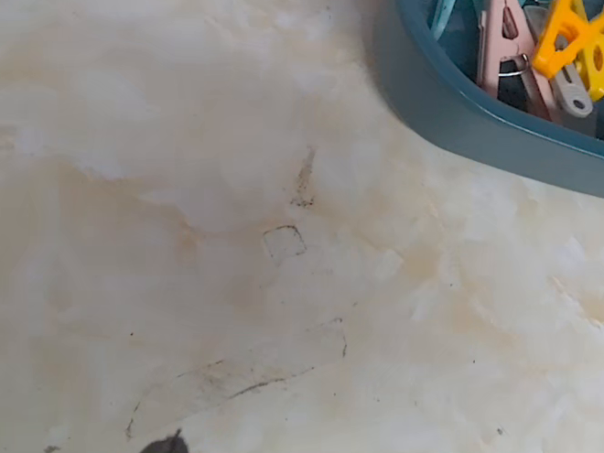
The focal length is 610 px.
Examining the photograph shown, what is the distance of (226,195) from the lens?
8.61 inches

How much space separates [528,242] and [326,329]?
0.279ft

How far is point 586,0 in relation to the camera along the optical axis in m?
0.255

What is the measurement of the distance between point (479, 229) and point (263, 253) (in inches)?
3.20

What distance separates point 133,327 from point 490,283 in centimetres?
12.3

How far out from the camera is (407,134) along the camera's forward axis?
9.14 inches

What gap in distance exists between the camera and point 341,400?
213 millimetres

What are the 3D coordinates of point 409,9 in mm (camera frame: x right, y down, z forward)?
(31, -58, 168)

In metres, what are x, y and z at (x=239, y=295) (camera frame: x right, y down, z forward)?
(-0.018, 0.020, 0.214)

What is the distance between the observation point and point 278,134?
0.738ft

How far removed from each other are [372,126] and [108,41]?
97 millimetres

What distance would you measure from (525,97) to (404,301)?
90 mm

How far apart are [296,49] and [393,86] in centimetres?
4.0

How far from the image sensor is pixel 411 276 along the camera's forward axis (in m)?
0.223

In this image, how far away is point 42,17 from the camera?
0.220 m

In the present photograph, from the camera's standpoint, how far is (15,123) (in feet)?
0.698

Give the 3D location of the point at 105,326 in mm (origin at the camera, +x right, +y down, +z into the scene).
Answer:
(-57, 27, 207)

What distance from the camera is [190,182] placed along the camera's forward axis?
218mm
